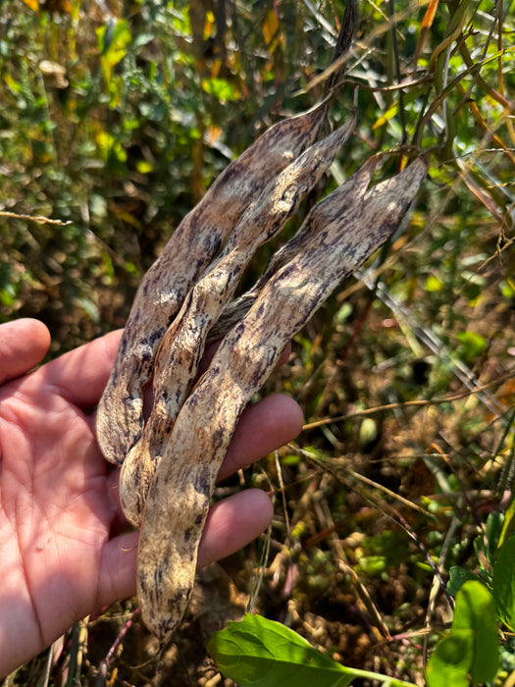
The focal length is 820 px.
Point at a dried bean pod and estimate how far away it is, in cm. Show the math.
Position in the image: (239, 386)
Opposite edges: (145, 621), (420, 158)
Size in pixels = sqrt((420 - 145)**2 + (621 - 158)**2) = 539 px
Actual size ~ 17.0 cm
Depth = focal length * actual size / size in pixels = 820 * 17.0 / 539 = 25.9 cm
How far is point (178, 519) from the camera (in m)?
0.253
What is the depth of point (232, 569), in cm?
33.0
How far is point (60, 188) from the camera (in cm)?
36.8
